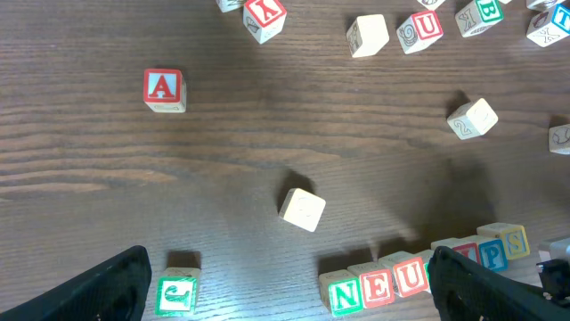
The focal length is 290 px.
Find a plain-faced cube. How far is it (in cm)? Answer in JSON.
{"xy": [367, 35], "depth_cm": 28.9}
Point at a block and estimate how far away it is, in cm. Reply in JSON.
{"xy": [420, 31], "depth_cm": 30.1}
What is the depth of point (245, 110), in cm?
28.9
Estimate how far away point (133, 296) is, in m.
0.09
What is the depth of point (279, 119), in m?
0.29
